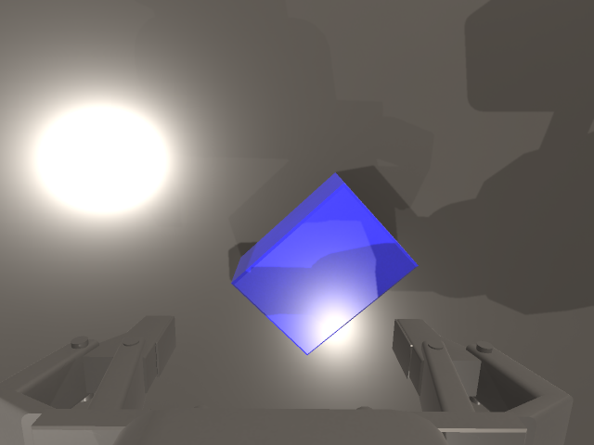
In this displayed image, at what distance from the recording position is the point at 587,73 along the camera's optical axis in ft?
0.53

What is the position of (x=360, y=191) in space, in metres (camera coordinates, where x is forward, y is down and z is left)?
(0.172, -0.014, -0.029)

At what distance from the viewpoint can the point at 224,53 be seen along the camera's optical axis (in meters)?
0.16

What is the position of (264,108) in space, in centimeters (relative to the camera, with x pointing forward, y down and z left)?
(16.2, -4.9, 1.4)

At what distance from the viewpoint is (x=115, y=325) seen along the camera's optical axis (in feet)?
0.62

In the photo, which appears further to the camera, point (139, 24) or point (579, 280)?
point (579, 280)

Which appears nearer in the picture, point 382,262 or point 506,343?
point 382,262

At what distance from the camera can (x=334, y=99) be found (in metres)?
0.16

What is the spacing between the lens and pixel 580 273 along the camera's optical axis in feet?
0.60

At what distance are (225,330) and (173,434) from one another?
0.12 meters

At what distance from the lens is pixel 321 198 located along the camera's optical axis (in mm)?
147

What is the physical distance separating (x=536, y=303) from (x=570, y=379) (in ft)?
0.17

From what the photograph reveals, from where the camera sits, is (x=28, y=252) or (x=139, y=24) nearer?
(x=139, y=24)

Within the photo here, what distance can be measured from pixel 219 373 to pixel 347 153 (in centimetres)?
13.0

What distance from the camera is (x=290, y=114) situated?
163mm

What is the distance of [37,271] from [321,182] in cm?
14.3

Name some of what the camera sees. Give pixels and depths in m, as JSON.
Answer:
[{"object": "block", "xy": [321, 265], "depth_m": 0.148}]

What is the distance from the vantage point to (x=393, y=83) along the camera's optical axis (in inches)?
6.31
